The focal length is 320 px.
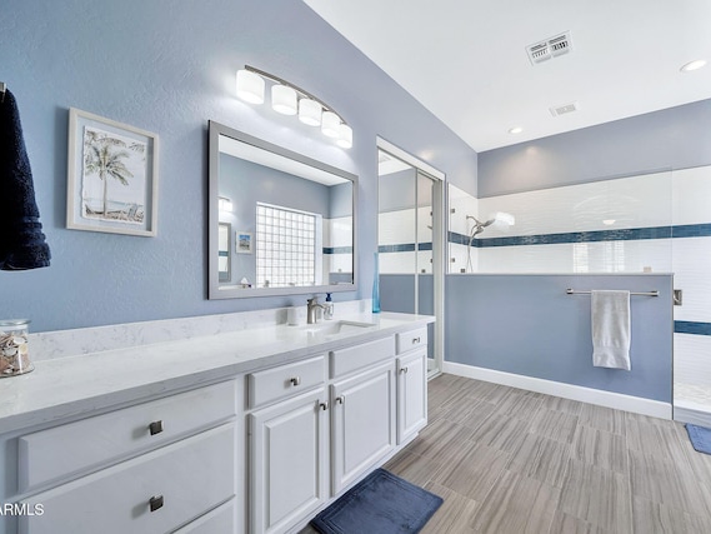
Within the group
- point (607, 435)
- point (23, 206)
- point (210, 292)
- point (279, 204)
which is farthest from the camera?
point (607, 435)

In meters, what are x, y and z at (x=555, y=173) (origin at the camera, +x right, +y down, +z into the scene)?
(2.24, -1.05, 3.63)

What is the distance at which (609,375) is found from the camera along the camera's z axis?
2836 mm

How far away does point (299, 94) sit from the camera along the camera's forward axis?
188 cm

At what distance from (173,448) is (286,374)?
430 mm

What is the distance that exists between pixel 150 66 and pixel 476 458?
268 centimetres

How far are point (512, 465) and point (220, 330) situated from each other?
1882mm

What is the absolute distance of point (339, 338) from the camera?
1.48 meters

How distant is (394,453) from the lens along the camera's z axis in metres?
1.90

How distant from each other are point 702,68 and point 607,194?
3.72 ft

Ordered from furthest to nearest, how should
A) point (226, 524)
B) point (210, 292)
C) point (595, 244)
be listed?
1. point (595, 244)
2. point (210, 292)
3. point (226, 524)

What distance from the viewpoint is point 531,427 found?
2461mm

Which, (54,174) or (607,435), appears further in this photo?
(607,435)

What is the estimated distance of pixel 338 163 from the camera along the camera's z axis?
221cm

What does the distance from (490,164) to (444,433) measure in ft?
10.6

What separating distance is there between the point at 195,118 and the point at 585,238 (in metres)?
3.68

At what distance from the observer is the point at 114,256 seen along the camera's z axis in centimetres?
123

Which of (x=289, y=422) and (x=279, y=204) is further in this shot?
(x=279, y=204)

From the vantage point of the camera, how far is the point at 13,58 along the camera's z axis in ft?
3.36

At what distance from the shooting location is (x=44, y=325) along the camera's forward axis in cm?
107

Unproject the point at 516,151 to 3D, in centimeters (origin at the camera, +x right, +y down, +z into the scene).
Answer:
(193, -138, 388)

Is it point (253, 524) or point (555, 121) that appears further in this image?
point (555, 121)

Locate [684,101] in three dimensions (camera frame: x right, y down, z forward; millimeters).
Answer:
(2971, -1492, 2940)
